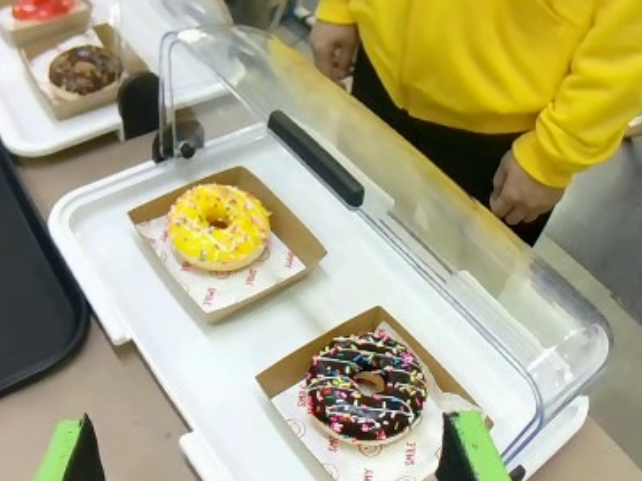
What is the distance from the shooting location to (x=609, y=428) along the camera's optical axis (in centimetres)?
136.3

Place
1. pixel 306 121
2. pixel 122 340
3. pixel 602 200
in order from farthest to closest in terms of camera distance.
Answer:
pixel 602 200 → pixel 122 340 → pixel 306 121

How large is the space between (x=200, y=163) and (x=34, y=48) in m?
0.339

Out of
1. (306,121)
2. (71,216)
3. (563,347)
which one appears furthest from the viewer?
(71,216)

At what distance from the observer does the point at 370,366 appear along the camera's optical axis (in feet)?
1.583

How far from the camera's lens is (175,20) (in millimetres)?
575

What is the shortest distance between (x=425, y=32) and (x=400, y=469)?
446 mm

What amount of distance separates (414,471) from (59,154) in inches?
19.30

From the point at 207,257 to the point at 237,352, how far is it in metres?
0.090

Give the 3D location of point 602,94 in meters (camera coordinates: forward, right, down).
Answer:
(0.572, 0.274, -0.141)

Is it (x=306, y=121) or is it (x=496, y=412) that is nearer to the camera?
(x=306, y=121)

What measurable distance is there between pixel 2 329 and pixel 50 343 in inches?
1.93

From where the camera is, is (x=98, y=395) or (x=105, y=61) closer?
(x=98, y=395)

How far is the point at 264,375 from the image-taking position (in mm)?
484

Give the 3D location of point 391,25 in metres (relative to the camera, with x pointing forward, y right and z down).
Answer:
(0.711, 0.082, -0.248)

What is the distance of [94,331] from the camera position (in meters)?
0.522

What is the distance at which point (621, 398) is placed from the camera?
1421 mm

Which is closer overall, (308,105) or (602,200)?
(308,105)

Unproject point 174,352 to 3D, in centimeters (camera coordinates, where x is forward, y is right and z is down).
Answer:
(51.5, -12.1, 9.3)

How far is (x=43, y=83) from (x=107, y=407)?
0.438 meters

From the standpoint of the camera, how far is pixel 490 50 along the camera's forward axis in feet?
2.050

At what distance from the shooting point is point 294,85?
49.2 centimetres

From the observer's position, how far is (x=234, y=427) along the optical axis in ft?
1.563
